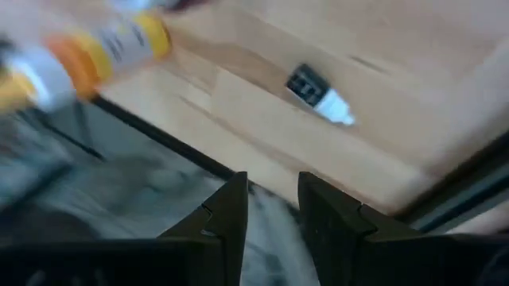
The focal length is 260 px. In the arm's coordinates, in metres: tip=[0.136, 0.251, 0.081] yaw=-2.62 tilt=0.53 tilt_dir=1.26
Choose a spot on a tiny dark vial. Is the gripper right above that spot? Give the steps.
Tiny dark vial: at (316, 94)
Spot straight below the gripper: (316, 102)
Error right in the image ≈ -0.001 m
Error up in the image ≈ 0.005 m
Image right, in the arm's axes = (cos(yaw), sin(yaw)) = (cos(-2.62), sin(-2.62)) = (-0.867, -0.498)
Image up, in the arm's axes = (-sin(yaw), cos(yaw)) = (0.498, -0.867)
Move = error right × image right + error up × image up = -0.001 × (-0.867, -0.498) + 0.005 × (0.498, -0.867) = (0.003, -0.004) m
New position = tip + move = (0.136, 0.251) + (0.003, -0.004) = (0.139, 0.247) m
Length of the move = √(0.003² + (-0.004)²) = 0.005 m
Lined up (within 0.02 m)? 0.005 < 0.02, so yes
